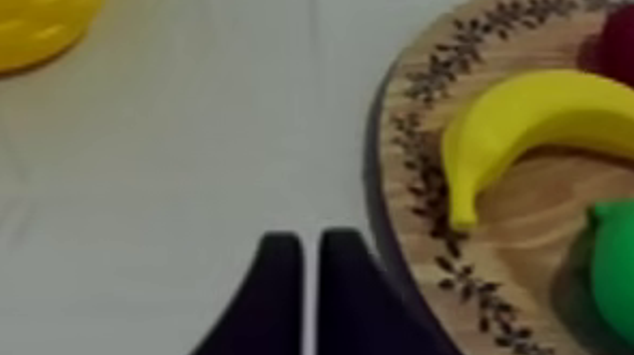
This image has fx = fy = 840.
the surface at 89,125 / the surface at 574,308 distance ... 0.243 meters
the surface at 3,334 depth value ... 0.312 meters
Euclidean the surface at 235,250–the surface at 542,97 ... 0.166 meters
